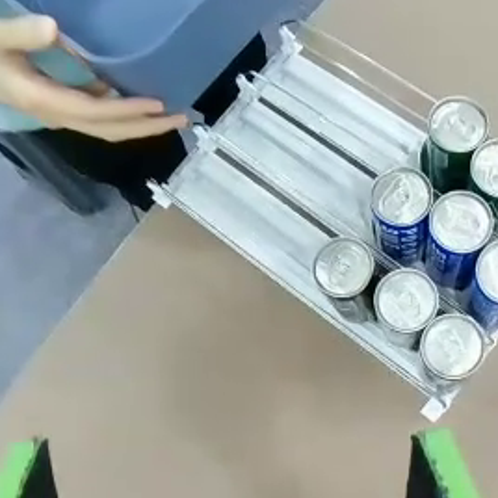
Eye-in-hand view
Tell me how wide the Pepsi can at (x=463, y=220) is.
Around 4.3 cm, I'd say.
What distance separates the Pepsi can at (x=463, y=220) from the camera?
50.9 cm or so.
